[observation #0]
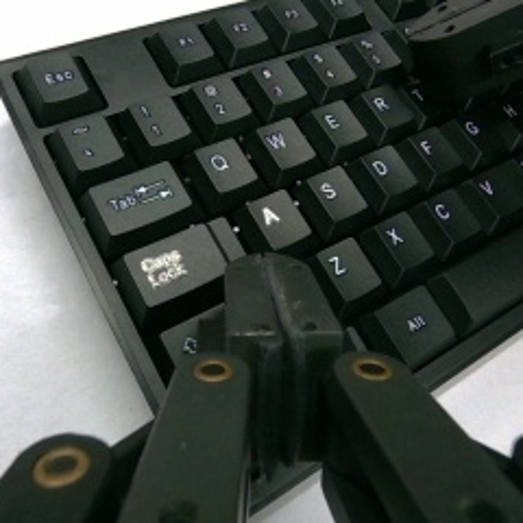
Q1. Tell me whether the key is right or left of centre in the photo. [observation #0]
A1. left

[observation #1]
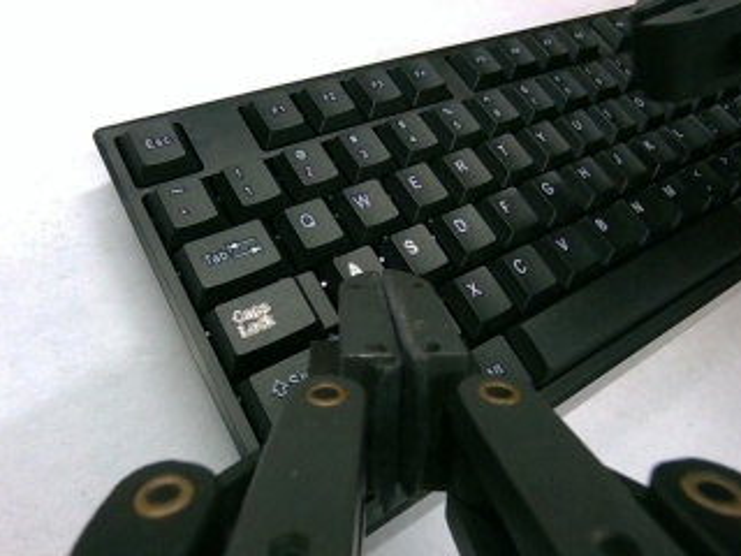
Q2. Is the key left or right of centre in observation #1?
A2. left

